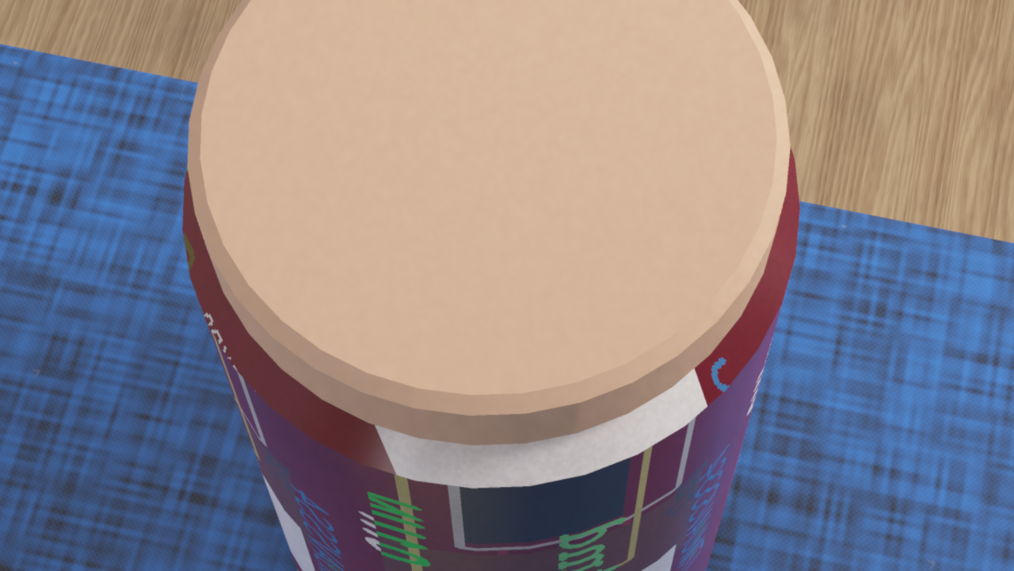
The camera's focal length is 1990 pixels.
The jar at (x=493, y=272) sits 0.258 m from the camera.
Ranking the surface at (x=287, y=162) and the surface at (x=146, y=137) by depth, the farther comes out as the surface at (x=146, y=137).
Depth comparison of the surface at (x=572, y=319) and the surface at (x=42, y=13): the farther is the surface at (x=42, y=13).
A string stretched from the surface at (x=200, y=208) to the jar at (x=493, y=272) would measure 0.040 m.
